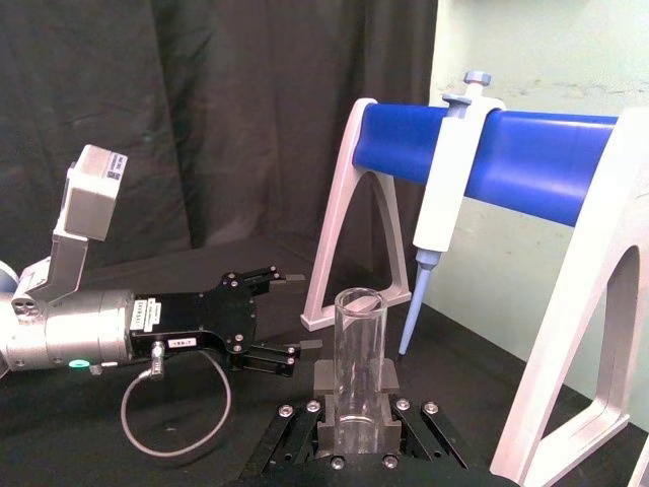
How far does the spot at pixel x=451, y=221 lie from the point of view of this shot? 31.1 cm
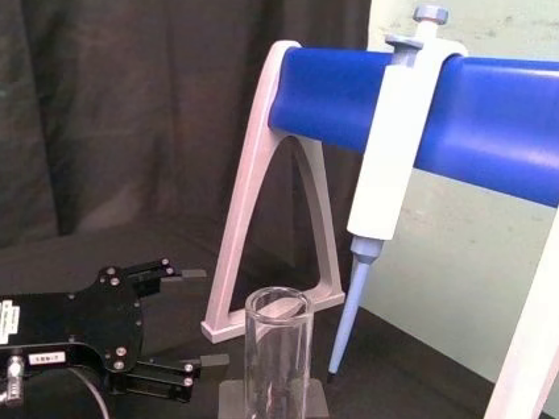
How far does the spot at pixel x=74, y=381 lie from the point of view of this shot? 42.8 cm
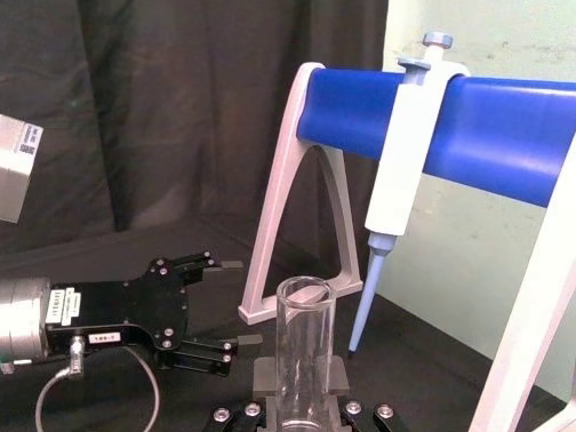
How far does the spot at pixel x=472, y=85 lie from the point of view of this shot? 30.0 cm
